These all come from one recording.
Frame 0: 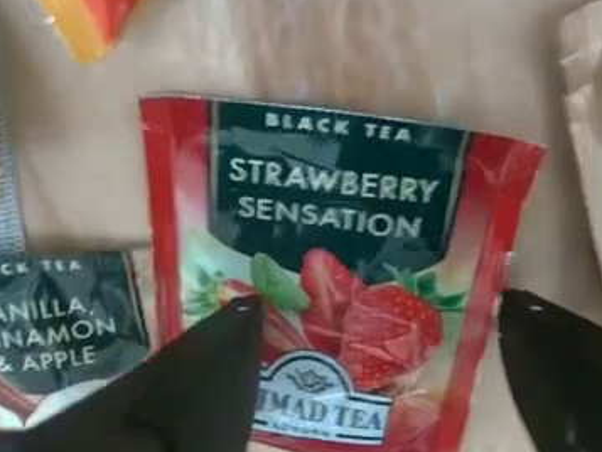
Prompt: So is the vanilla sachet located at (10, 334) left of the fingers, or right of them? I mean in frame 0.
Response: Left.

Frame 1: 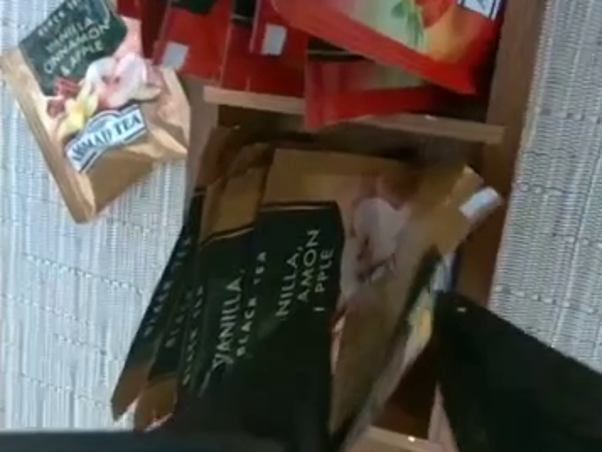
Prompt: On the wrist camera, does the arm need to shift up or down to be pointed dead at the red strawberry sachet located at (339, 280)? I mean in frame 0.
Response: Up.

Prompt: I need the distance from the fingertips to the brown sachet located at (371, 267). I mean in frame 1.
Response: Around 1.2 cm.

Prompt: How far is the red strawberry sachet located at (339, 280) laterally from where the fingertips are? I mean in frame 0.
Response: Left 0.8 cm.

